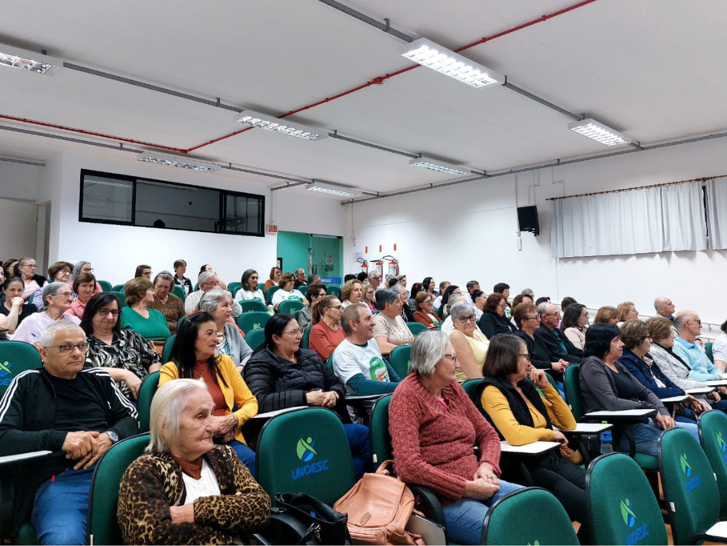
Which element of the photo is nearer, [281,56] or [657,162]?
[281,56]

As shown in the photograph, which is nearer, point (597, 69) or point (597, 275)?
point (597, 69)

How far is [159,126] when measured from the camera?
705 cm

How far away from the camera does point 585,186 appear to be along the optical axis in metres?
8.89

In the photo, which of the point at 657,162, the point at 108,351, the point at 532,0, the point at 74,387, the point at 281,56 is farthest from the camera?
the point at 657,162

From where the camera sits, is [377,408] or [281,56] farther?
[281,56]

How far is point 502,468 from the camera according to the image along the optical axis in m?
2.39

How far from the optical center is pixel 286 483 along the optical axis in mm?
1927

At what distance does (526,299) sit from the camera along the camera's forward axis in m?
5.68

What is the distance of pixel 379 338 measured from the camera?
4141 millimetres

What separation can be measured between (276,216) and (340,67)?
628cm

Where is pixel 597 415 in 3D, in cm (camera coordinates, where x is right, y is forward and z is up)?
(133, 291, -81)

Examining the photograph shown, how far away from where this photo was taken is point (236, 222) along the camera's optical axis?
34.8 feet

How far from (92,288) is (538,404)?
137 inches

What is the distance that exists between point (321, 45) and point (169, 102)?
2.42m

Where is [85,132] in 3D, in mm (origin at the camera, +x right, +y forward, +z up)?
(-4079, 7289, 2056)

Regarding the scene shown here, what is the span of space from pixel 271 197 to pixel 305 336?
24.8ft

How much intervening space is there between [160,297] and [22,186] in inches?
247

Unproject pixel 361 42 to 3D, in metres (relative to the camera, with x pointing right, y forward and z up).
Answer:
(-0.02, 4.74, 2.16)

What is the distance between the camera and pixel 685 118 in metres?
6.93

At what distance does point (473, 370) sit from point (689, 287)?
596 centimetres

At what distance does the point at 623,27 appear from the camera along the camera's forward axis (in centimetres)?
452

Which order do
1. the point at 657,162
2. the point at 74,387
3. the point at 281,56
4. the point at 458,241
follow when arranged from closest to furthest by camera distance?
the point at 74,387
the point at 281,56
the point at 657,162
the point at 458,241
